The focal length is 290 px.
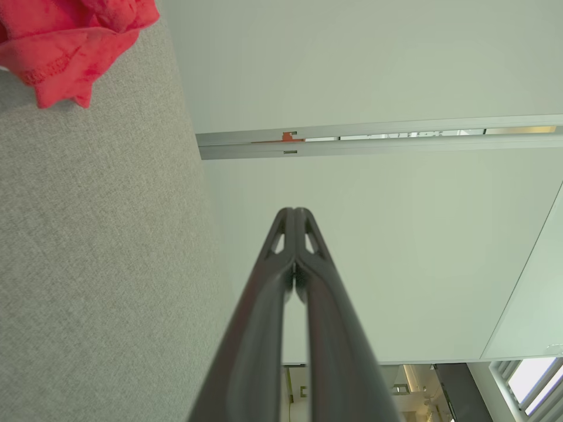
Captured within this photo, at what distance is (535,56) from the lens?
23.75 inches

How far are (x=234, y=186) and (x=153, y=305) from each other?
55.4 cm

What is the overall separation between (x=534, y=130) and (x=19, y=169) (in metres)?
0.977

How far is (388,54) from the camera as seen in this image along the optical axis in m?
0.614

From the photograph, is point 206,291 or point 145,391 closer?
point 145,391

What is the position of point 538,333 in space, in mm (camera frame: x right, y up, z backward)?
(1060, -508, -1137)

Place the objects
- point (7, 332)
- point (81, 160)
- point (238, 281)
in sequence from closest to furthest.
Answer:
point (7, 332), point (81, 160), point (238, 281)

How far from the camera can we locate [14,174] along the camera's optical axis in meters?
0.145

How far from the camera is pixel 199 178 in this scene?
1.333ft

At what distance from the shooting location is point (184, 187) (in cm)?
35.3

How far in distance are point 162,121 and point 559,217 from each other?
3.718ft

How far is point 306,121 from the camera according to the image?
2.285 ft

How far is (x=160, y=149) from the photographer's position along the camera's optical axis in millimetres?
296

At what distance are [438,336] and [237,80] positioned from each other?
120.1 cm

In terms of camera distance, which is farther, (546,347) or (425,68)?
(546,347)

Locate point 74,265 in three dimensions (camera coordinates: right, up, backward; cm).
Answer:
(-13.3, -3.5, -18.3)

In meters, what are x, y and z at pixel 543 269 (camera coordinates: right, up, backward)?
(0.915, -0.207, -0.958)

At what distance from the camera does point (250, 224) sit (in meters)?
0.867

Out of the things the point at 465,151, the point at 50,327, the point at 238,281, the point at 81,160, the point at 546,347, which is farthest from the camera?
the point at 546,347

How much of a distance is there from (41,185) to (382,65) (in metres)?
0.672

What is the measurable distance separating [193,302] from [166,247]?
0.104 meters

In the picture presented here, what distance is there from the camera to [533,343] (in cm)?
116.8

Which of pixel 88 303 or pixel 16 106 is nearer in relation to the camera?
pixel 16 106
